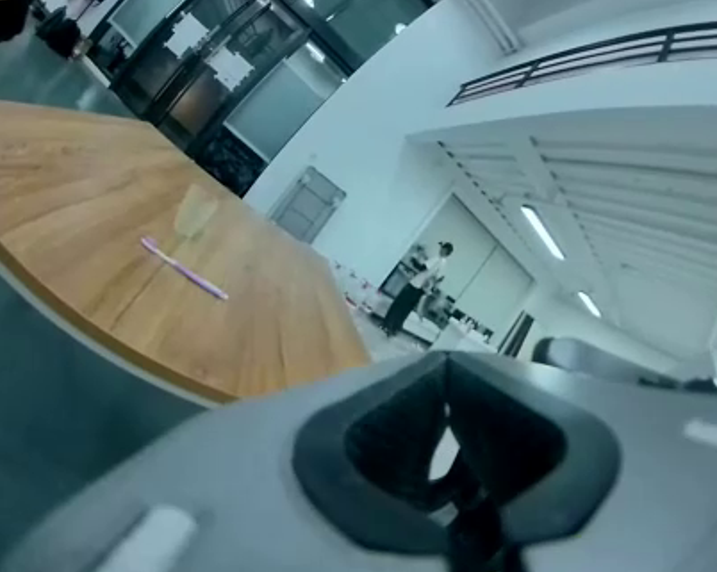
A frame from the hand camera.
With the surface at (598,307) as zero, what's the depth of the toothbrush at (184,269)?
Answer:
-3.1 m.
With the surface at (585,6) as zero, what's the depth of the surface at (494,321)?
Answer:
3.7 m.
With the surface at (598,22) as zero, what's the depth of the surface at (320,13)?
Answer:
1.2 m.
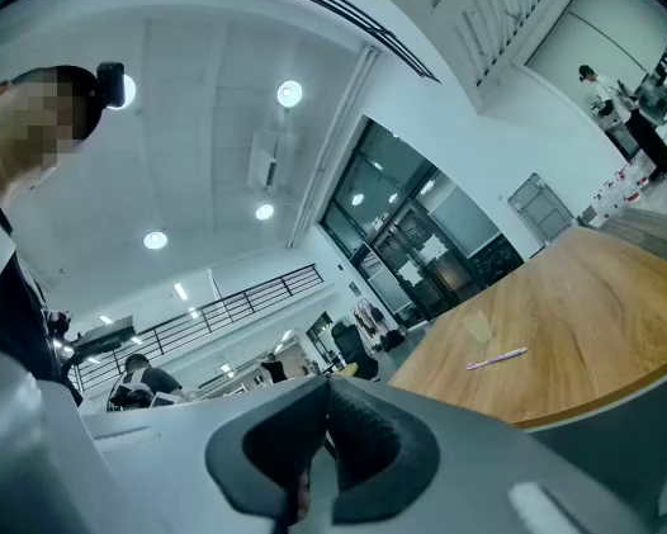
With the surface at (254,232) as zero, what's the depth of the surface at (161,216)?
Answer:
-1.9 m.
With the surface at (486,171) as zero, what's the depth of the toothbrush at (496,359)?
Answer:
-1.9 m.
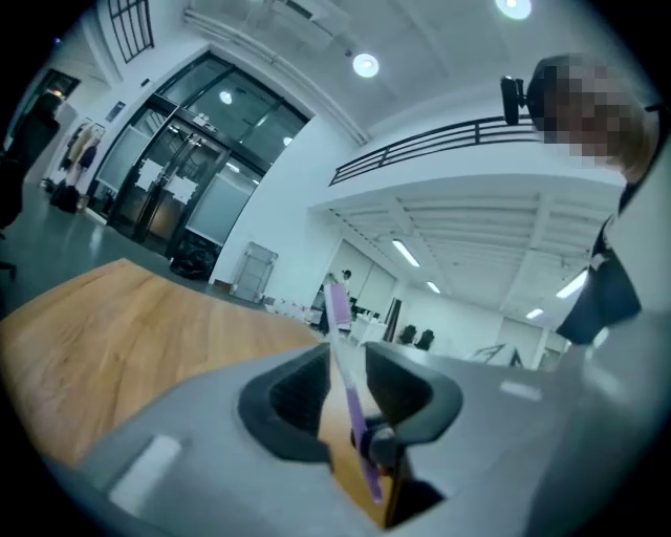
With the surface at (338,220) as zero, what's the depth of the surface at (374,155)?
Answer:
-1.1 m.
